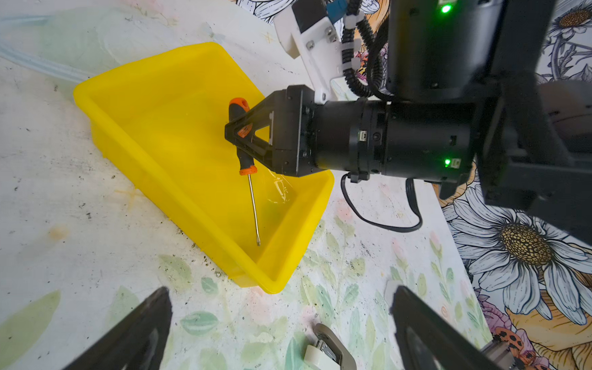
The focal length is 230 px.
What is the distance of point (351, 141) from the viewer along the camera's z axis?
179 mm

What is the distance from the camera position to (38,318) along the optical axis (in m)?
0.166

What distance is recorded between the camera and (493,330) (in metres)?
0.643

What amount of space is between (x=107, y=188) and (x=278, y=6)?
0.498 meters

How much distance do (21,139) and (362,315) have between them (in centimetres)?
45.4

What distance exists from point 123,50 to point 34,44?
0.084 metres

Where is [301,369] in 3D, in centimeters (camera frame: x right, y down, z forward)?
(0.5, 20.3, 27.8)

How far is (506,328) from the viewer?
2.057 feet

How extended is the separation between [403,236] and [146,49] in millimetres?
576

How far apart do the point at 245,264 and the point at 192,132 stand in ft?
0.609

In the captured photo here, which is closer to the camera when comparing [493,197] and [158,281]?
[493,197]

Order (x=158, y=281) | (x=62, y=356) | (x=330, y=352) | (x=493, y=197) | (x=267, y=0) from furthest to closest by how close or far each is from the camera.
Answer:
(x=267, y=0) → (x=330, y=352) → (x=158, y=281) → (x=62, y=356) → (x=493, y=197)

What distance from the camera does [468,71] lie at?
0.426 feet

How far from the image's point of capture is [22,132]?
194 millimetres

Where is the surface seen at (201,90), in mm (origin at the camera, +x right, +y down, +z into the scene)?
(-138, -128, 316)

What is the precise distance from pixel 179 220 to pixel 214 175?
81 mm

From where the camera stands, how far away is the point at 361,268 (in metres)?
0.404

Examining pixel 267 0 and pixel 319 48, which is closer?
pixel 319 48

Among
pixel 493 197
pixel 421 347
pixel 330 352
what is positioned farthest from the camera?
pixel 330 352

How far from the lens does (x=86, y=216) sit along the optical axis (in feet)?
0.663

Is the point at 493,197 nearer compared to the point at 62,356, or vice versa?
the point at 493,197

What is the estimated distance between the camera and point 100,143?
8.17 inches

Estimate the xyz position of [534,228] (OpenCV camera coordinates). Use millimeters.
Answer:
(615, 103, 624)
